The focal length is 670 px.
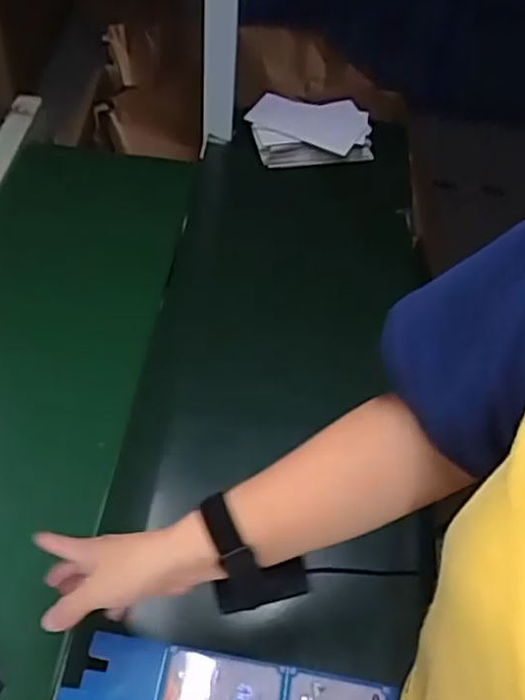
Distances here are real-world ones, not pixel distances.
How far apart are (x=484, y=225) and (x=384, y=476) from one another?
1595 mm

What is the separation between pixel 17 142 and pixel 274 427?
22.96 inches

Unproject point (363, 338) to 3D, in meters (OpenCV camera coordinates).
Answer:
(0.203, -0.015, 1.361)

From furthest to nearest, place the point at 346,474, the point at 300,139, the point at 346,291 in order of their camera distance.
1. the point at 346,291
2. the point at 300,139
3. the point at 346,474

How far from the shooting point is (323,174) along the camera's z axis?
1.037 meters

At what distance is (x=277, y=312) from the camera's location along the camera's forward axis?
1.258 metres

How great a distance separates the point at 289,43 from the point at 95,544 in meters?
1.168

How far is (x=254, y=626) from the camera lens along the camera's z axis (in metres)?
0.627

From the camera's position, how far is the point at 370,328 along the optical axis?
135.4 centimetres

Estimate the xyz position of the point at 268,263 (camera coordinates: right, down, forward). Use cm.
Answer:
(0.9, -14.0, 116.3)

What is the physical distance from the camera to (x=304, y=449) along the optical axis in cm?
43.4

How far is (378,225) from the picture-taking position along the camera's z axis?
1183mm

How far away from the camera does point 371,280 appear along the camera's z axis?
4.191ft

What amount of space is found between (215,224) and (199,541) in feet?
2.220

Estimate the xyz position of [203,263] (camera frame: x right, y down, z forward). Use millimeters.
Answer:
(-95, -132, 1094)

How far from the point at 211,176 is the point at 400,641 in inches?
26.15

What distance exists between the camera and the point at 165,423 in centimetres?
79.6

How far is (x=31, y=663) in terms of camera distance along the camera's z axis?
1.933 ft

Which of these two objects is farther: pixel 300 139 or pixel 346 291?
pixel 346 291

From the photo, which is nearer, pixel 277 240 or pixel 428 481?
pixel 428 481

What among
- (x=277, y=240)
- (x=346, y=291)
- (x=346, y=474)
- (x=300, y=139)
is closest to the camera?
(x=346, y=474)

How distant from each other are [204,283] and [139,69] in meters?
0.340
